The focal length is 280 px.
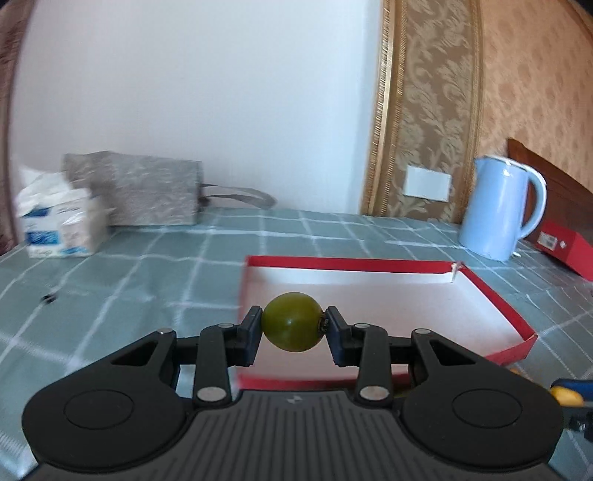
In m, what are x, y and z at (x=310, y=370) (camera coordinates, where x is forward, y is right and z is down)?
(0.213, 0.014, 0.102)

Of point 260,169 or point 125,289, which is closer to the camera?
point 125,289

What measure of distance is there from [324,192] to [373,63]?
16.67 inches

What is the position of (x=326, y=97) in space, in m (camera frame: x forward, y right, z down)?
(0.707, 0.093, -0.427)

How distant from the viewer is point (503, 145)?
2.635 ft

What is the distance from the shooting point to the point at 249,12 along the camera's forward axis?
56.8cm

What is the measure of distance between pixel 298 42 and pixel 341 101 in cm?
22.1

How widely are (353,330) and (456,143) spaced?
870 millimetres

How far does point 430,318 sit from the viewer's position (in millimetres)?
294

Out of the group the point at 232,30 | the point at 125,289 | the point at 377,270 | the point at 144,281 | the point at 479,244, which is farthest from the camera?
the point at 232,30

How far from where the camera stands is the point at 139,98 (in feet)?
2.01

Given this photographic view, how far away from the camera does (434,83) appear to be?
642 mm

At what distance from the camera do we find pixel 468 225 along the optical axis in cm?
56.3

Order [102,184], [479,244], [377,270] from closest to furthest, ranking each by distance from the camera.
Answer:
[377,270] → [102,184] → [479,244]

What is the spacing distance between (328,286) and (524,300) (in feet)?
1.17

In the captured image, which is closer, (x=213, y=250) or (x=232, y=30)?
(x=213, y=250)

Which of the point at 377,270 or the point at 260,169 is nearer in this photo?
the point at 377,270

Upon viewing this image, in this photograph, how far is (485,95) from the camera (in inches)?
28.18

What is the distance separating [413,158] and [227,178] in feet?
1.76

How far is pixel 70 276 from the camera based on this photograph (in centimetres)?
27.7

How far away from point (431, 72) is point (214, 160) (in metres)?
0.70

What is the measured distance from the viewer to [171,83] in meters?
0.62

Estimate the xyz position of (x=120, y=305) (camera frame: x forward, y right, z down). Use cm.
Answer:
(25.4, -18.8, 6.4)
